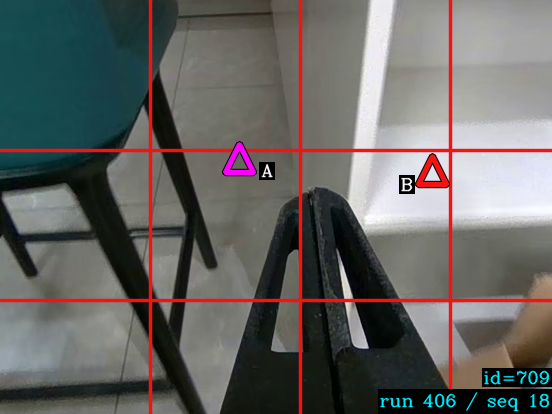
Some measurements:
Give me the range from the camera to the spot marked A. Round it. About 136 centimeters from the camera.
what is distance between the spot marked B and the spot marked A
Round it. Approximately 86 centimeters.
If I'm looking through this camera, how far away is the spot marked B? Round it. About 55 centimeters.
